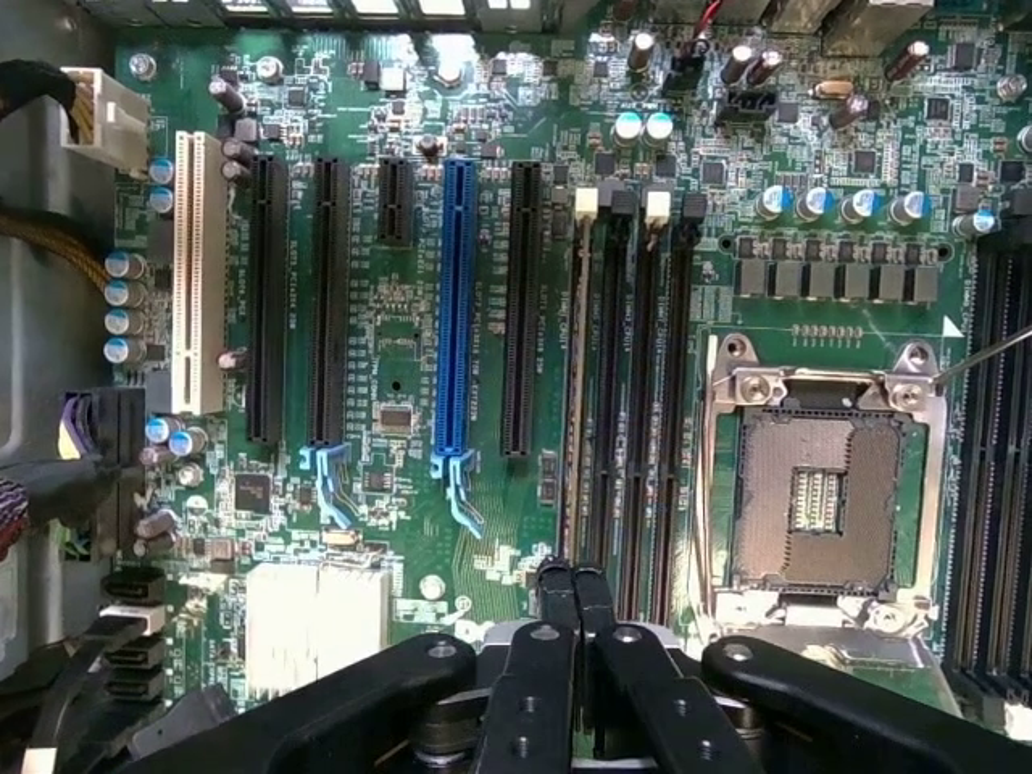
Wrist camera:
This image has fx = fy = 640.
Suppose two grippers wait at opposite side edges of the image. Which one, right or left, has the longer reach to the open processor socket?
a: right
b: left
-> b
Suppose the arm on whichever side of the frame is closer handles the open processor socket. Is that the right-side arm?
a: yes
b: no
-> a
